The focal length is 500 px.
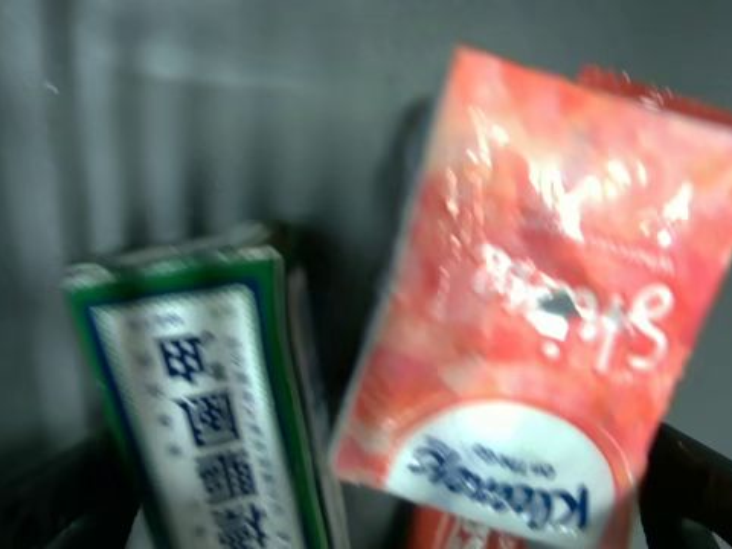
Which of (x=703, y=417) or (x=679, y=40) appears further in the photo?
(x=703, y=417)

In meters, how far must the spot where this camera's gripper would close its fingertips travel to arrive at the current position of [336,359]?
0.024

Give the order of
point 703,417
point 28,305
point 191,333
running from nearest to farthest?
point 191,333 → point 28,305 → point 703,417

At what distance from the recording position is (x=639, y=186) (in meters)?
0.072

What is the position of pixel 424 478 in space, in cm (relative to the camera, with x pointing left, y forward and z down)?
(-1.0, 8.1, 3.3)

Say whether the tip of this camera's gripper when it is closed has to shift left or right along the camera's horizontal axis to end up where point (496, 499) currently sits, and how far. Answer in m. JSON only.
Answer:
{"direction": "right", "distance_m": 0.018}

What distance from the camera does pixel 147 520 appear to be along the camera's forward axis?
8.7 centimetres

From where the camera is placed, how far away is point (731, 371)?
0.122m

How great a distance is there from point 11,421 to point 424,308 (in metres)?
0.090

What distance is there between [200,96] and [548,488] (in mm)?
95

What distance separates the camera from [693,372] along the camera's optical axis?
0.121 meters

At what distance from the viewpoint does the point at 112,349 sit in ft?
0.258

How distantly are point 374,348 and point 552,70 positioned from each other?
71mm

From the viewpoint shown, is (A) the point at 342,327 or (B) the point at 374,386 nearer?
(B) the point at 374,386

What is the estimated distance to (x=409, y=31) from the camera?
0.099 meters

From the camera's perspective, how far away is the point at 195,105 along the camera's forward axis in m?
0.099

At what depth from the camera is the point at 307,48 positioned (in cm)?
9.8

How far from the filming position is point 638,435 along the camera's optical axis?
0.078 meters

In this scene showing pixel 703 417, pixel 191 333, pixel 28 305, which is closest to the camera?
pixel 191 333

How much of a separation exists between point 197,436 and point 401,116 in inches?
2.82

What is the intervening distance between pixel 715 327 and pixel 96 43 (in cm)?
15.1

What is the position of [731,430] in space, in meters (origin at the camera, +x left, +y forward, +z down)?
(-0.097, 0.125, 0.042)

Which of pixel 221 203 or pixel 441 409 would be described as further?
pixel 221 203

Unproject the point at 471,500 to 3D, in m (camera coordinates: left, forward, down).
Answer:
(-0.018, 0.081, 0.037)

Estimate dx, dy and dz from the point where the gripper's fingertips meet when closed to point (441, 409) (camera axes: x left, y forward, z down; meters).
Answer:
(-0.008, -0.016, -0.012)

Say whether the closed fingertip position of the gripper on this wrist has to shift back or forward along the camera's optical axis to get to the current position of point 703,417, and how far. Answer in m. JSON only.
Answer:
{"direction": "forward", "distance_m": 0.029}

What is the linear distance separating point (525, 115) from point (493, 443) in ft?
0.169
